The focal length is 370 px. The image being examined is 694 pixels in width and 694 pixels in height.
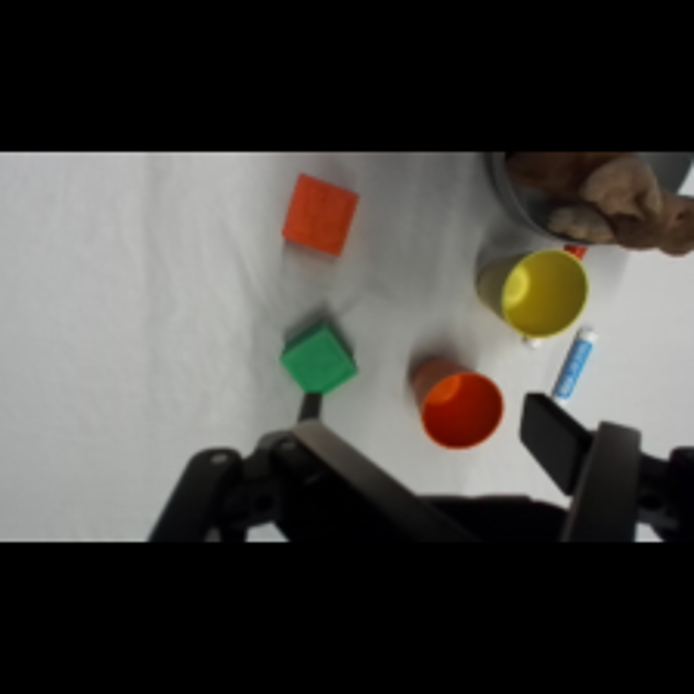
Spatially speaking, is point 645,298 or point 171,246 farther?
point 645,298

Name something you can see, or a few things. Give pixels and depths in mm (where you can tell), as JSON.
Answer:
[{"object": "red-capped marker", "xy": [577, 252]}, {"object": "green cube", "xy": [317, 357], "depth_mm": 365}, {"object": "red cube", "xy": [320, 215], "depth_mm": 333}, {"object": "yellow cup", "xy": [540, 292], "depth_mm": 395}, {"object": "orange-red cup", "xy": [460, 407], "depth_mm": 419}, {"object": "metal bowl", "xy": [509, 199], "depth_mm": 346}]

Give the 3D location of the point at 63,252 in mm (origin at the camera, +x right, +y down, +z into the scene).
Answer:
(-280, -98, 369)

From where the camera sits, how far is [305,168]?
1.204ft

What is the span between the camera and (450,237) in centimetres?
39.6

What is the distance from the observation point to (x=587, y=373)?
0.449m

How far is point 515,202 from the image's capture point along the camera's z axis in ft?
1.092

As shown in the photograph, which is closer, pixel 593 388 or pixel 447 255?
pixel 447 255

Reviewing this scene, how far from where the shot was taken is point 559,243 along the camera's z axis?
405 mm

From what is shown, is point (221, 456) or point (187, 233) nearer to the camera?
point (221, 456)

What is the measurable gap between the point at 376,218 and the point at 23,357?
396mm

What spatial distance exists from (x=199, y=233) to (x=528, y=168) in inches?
12.04

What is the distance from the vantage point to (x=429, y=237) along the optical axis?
0.394m

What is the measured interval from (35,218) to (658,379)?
0.707 metres

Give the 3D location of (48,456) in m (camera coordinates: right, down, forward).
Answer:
(-0.338, 0.119, 0.422)

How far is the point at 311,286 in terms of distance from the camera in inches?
15.64

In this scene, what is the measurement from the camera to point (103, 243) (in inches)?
14.57

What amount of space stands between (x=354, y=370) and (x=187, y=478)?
28.1cm
